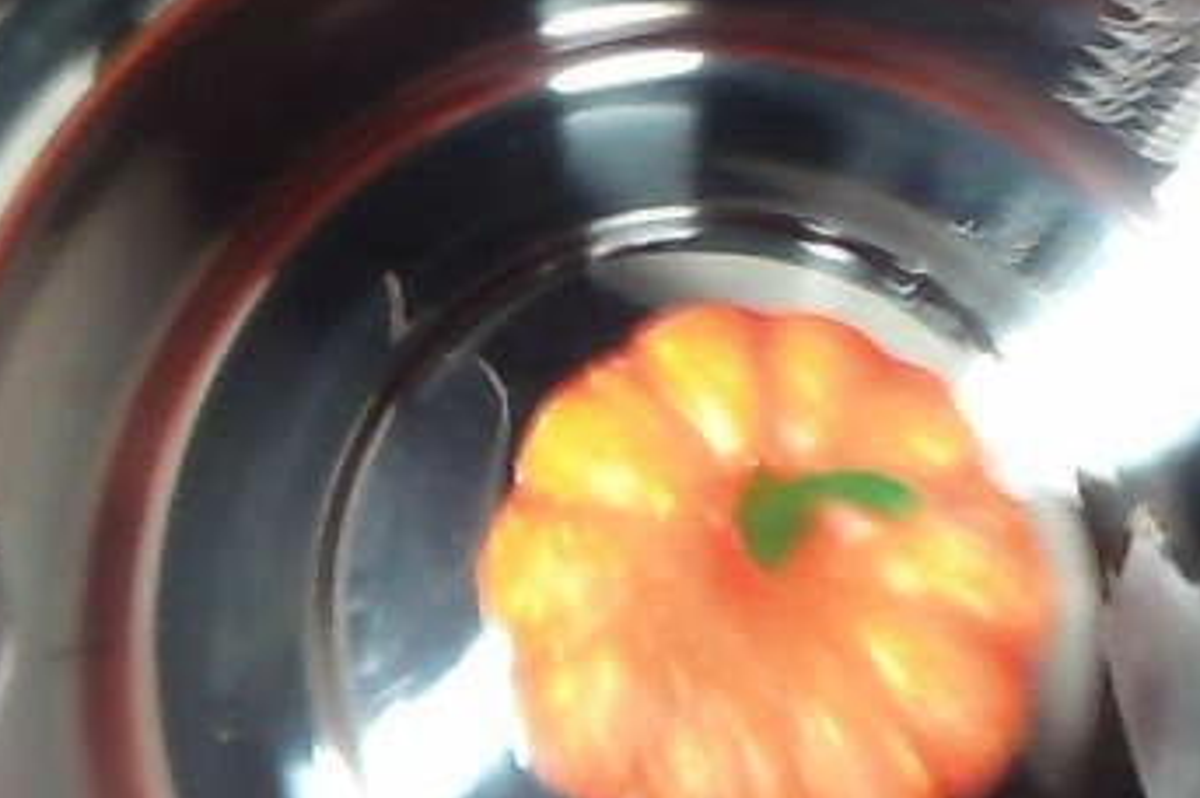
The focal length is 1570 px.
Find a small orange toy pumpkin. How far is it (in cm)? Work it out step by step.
Pixel: (778, 596)
Opposite edges: (512, 489), (1034, 711)
Size in the image = √((1034 - 512)² + (711 - 489)²) = 567 px
Physical size ≈ 7.2 cm
Depth = focal length × physical size / size in the image = 1570 × 7.2 / 567 = 19.9 cm
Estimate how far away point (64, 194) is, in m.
0.198
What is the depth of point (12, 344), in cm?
19.4
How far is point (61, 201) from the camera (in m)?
0.198
